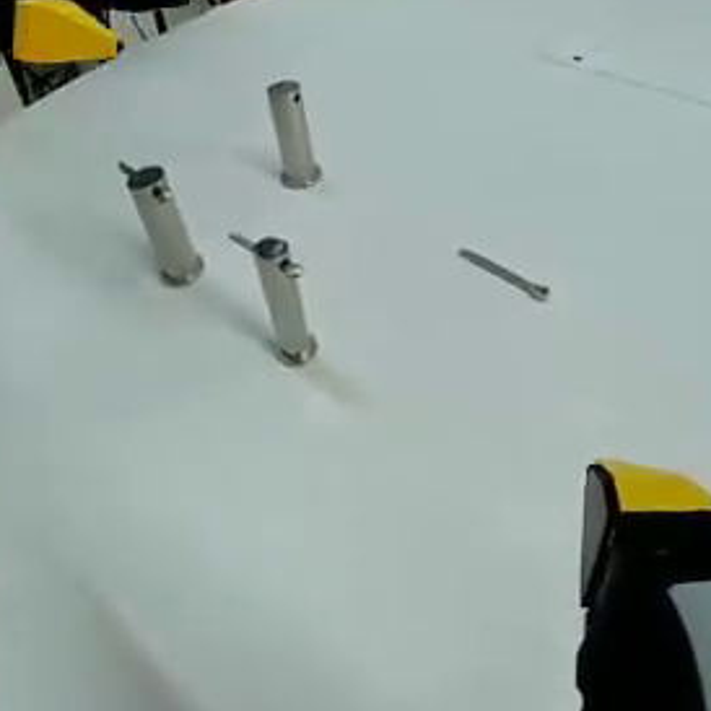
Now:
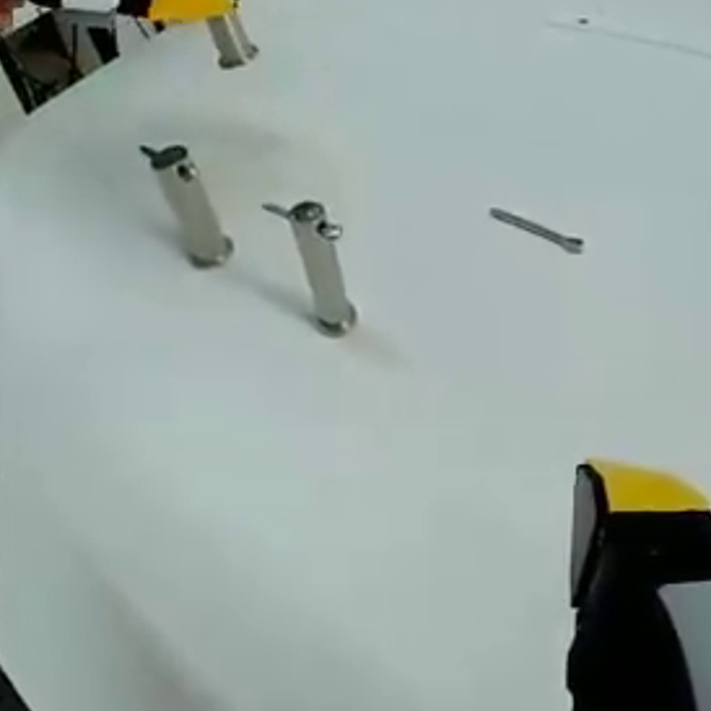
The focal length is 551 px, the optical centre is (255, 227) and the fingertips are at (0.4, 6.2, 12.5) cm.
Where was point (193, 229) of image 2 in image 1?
[165, 248]
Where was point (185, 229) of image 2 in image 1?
[157, 248]
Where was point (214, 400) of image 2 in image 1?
[175, 422]
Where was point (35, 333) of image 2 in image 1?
[7, 340]
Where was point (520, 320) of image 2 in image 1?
[480, 364]
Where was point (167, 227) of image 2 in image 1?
[140, 244]
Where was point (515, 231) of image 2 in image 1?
[483, 274]
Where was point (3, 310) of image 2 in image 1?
out of view
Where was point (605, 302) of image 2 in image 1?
[573, 348]
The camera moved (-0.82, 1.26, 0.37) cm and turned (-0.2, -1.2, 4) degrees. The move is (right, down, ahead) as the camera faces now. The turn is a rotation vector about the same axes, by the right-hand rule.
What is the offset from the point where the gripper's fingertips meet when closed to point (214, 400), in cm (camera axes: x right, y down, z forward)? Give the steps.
Match in image 1: (175, 422)
Lens distortion: too large to triangulate
Estimated depth ≈ 22.6 cm
Right of the camera ≈ -1.8 cm
Down from the camera ≈ 7.4 cm
Offset = (right, down, depth) - fingertips = (-1.8, 7.4, 22.6) - (0.4, 6.2, 12.5) = (-2.2, 1.2, 10.1) cm
Between the fingers? no
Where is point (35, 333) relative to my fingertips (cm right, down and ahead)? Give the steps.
Match in image 1: (7, 340)
Lens distortion: too large to triangulate
Estimated depth ≈ 29.1 cm
Right of the camera ≈ -12.5 cm
Down from the camera ≈ 6.0 cm
Offset = (right, down, depth) - fingertips = (-12.5, 6.0, 29.1) - (0.4, 6.2, 12.5) = (-12.9, -0.2, 16.6) cm
Between the fingers? no
